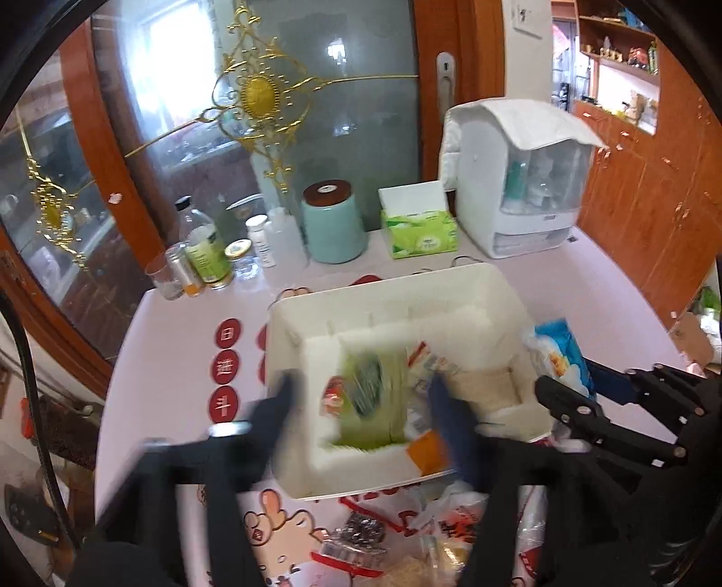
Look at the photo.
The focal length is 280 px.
1. Tell me the distance from the camera to the spot at column 372, row 87. Report lengths in meters. Answer in JSON.
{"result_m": 0.392}
2. Which object has the greater depth, the spot at column 251, row 387 or the spot at column 347, row 402? Answer in JSON.
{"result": "spot at column 251, row 387"}
3. Estimate the camera's range to the spot at column 543, row 117. Report lengths in meters. Answer in JSON.
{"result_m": 0.290}
4. I need the actual distance from the spot at column 251, row 387 to the spot at column 201, row 174, not the on-screen one. Report lengths in meters. Answer in JSON.
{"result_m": 0.408}
5. Which sits in front relative to the camera, the spot at column 201, row 174 or the spot at column 177, row 416? Answer in JSON.
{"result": "spot at column 177, row 416"}
6. how far apart the spot at column 372, row 87 and the spot at column 177, row 416
Report lengths in meters. Answer in JSON.
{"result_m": 0.648}
7. How far does the spot at column 221, row 85 lie from the point of view of this shot? Report lengths in meters. Answer in JSON.
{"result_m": 0.321}
